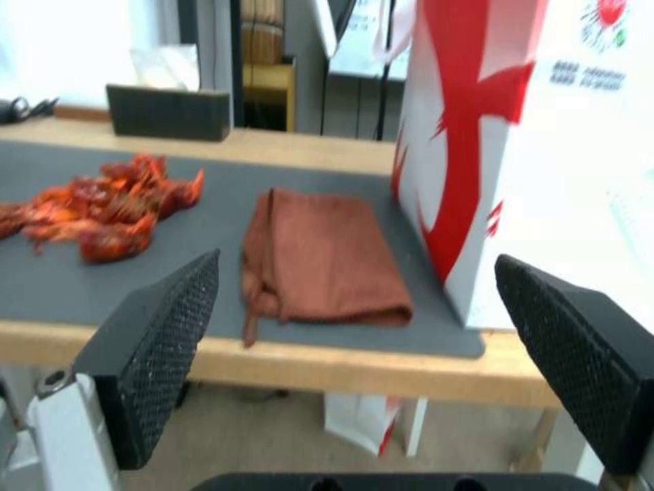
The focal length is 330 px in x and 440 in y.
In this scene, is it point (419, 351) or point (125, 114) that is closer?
point (419, 351)

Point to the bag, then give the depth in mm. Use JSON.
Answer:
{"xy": [531, 157], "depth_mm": 249}

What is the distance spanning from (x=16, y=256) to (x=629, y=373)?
454mm

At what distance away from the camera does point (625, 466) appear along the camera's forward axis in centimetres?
7.4

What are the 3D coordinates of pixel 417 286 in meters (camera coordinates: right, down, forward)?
(0.096, 0.033, 0.351)

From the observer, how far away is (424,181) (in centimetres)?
36.3

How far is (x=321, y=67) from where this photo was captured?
2561mm

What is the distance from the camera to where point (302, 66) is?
2.559 meters

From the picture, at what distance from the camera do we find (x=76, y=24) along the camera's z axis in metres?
0.830

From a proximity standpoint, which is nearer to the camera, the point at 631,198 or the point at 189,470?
the point at 631,198

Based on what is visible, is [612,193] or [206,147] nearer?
[612,193]

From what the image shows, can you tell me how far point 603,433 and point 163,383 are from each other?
106 millimetres

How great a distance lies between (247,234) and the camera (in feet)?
1.260

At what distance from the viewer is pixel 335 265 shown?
346 millimetres

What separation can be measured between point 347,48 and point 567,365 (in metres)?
2.263

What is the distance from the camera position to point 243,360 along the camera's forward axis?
0.264 metres

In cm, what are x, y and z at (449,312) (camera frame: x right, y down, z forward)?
(12.1, 5.0, 32.6)

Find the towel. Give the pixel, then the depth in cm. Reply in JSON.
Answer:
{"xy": [324, 262], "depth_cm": 34.8}

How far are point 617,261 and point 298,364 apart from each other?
286 mm
